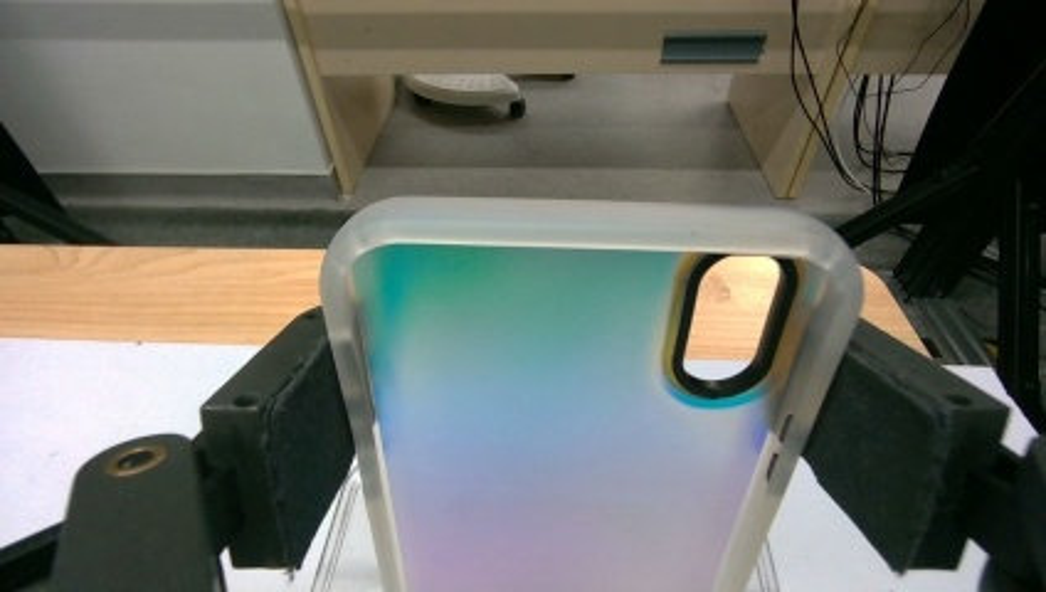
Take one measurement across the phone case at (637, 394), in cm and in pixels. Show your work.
Actual span: about 6.6 cm
Edges: (346, 394), (822, 394)
Apparent span = 822 - 346 = 476 px
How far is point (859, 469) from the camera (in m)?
0.073
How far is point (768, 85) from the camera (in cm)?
144.8
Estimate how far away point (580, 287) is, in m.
0.069
